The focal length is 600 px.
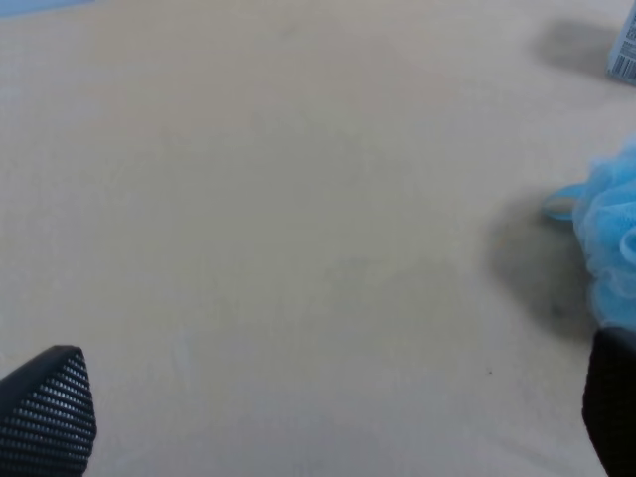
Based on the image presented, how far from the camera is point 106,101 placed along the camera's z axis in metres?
0.52

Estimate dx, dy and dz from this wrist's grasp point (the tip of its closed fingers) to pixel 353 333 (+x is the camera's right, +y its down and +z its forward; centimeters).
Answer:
(1.7, 3.3, 27.1)

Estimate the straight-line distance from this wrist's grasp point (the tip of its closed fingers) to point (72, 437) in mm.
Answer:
50

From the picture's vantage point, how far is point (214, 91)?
52.6 centimetres

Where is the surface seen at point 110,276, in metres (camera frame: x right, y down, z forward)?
(-0.146, 0.026, 0.423)

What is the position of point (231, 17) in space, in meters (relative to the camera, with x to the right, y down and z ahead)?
(-0.086, -0.213, 0.584)

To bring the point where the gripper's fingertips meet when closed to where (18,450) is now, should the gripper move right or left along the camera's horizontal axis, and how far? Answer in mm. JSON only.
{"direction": "left", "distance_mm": 50}

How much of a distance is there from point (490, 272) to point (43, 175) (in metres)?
0.35

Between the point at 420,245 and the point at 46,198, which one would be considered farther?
the point at 46,198

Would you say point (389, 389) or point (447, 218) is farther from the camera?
point (447, 218)

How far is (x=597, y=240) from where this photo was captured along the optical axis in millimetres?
369

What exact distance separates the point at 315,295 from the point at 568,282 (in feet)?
0.55

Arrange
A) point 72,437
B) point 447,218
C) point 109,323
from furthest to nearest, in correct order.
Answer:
point 447,218 > point 109,323 > point 72,437

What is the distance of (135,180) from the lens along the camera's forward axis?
1.550 ft

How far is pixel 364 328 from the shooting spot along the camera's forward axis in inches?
15.45

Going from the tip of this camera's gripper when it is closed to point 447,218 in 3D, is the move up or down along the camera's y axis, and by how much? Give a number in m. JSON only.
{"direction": "up", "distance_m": 0.044}

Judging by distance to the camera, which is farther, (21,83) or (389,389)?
(21,83)

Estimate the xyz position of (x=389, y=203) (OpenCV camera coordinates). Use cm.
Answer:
(5.1, -2.7, 45.0)

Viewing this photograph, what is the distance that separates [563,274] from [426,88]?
0.20m

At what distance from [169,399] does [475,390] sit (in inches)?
7.30

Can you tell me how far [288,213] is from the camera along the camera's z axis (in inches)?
17.65

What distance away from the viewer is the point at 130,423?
1.192 ft

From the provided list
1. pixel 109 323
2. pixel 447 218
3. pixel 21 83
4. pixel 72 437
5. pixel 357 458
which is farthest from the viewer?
pixel 21 83

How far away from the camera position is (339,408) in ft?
1.19

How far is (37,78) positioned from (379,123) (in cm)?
30.8

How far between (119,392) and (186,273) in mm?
89

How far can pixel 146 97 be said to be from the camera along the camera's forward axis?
0.52 meters
